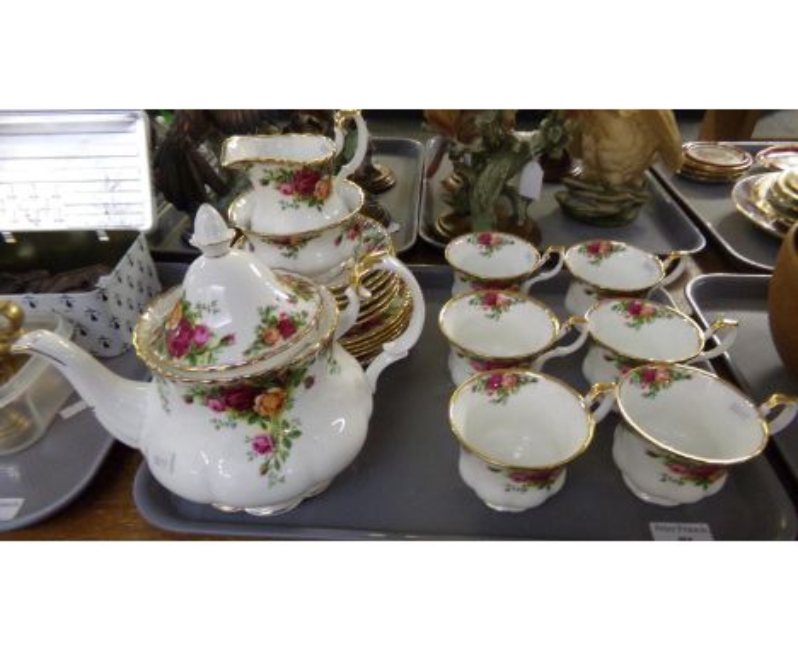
Query: Nearer to camera: the stack of tea plates near [375, 301], or the floral teapot near [237, 381]?
Result: floral teapot
Query: How far is the grey plastic tray near [435, 487] away from the teacup near [645, 337] (centimetres)? Digits only.
Result: 22.5
Query: Tell me the distance from the viewpoint to the teacup near [645, 337]. Report lengths in centimetres. Digits only.
Result: 63.3
Query: depth of the grey plastic tray near [435, 487]
Report lengths in centimetres. Digits only.
Result: 53.0
Query: depth from camera for pixel [99, 248]
Report lengths in centimetres. Digits only.
Result: 67.2
Query: i need the depth for pixel [261, 482]
Report lengths in centimetres. Digits only.
Result: 45.8
Query: Find the depth of pixel [17, 393]. Report lengths in centimetres. Digits only.
Result: 54.2
